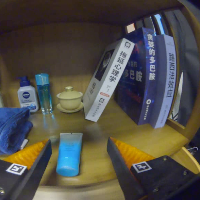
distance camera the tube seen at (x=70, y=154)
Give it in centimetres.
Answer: Looks like 13.9 centimetres.
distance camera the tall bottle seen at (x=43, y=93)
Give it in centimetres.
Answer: Looks like 29.3 centimetres.
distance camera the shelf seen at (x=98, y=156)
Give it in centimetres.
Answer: Looks like 17.2 centimetres.
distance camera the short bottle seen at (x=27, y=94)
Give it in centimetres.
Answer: Looks like 29.3 centimetres.
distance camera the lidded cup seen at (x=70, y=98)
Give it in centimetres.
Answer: Looks like 30.4 centimetres.
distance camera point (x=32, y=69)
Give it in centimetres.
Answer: Looks like 32.6 centimetres.
